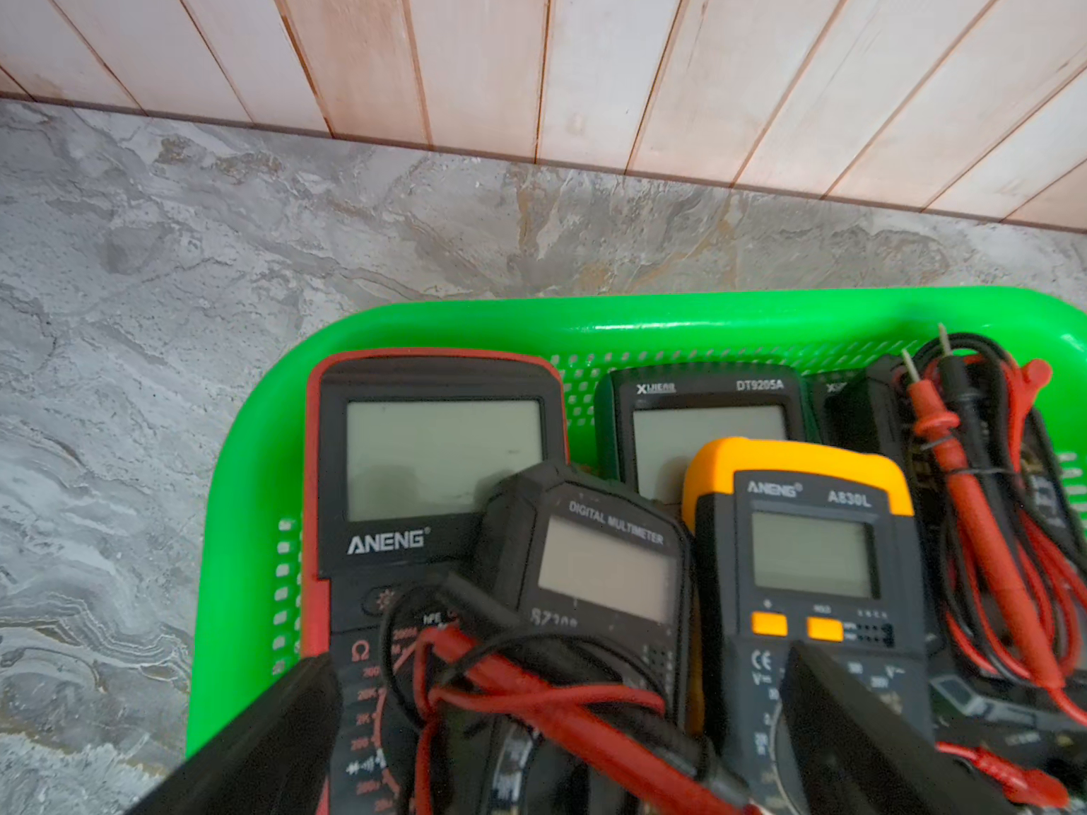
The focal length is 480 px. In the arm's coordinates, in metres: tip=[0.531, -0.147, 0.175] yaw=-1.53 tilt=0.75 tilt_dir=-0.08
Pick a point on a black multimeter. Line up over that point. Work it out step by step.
Black multimeter: at (603, 570)
Where the gripper would land: (553, 653)
Error right in the picture ~ 0.017 m
Error up in the picture ~ 0.016 m
Picture right, in the arm's axes = (cos(yaw), sin(yaw)) = (cos(-1.53), sin(-1.53)) = (0.041, -0.999)
Picture up, in the arm's axes = (-sin(yaw), cos(yaw)) = (0.999, 0.041)
Move = error right * picture right + error up * picture up = 0.017 * (0.041, -0.999) + 0.016 * (0.999, 0.041) = (0.017, -0.016) m
Target = tip + move = (0.531, -0.147) + (0.017, -0.016) = (0.548, -0.163) m
Length of the move = sqrt(0.017**2 + (-0.016)**2) = 0.023 m
Lined up before the move (within 0.02 m)? 0.023 >= 0.02, so no
